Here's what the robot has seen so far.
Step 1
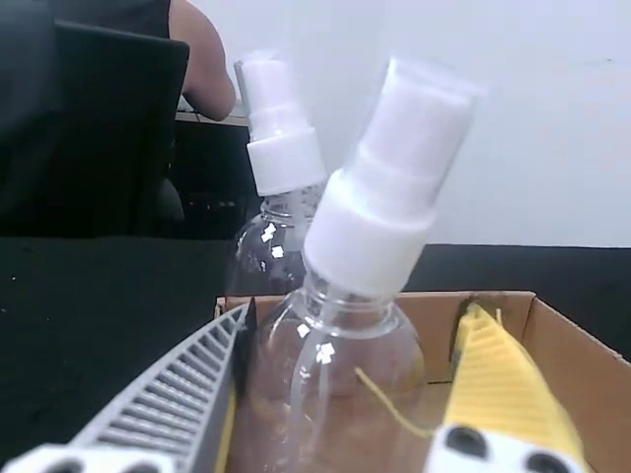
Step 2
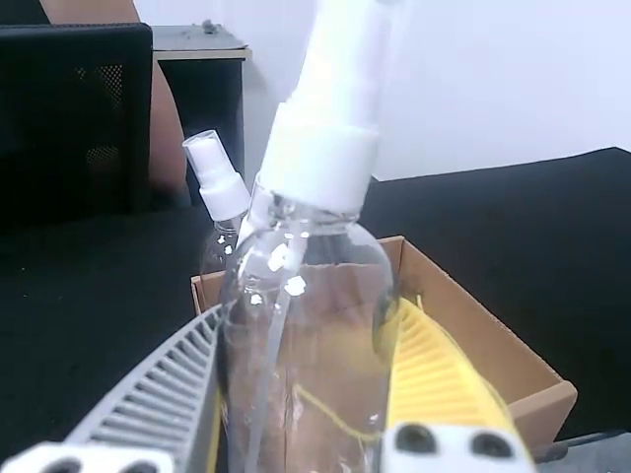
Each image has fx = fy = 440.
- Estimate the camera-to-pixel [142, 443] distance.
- approx. 7.9 centimeters
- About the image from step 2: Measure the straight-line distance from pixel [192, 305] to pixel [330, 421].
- approx. 29.6 centimeters
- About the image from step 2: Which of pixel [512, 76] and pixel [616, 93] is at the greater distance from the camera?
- pixel [512, 76]
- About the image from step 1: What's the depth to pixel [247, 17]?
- approx. 126.4 centimeters
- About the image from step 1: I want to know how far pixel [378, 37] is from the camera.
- approx. 121.2 centimeters
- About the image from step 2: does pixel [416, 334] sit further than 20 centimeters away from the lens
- no
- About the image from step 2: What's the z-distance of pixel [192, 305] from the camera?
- approx. 37.7 centimeters
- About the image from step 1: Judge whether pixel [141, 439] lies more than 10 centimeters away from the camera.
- no
